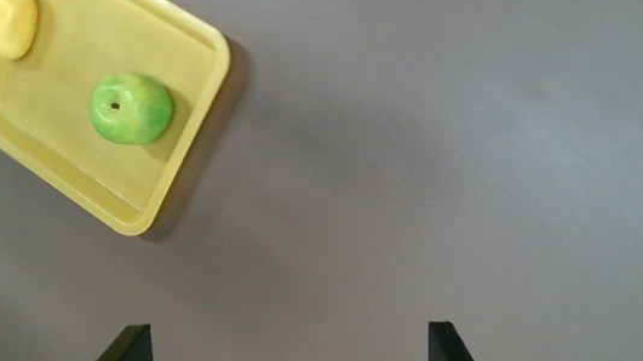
In Hebrew reading order, which of the apple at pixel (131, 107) or the pale yellow oblong potato would be read first? the apple
To put the apple on the opposite side of the pale yellow oblong potato in the camera's view, should it be moved right or left? left
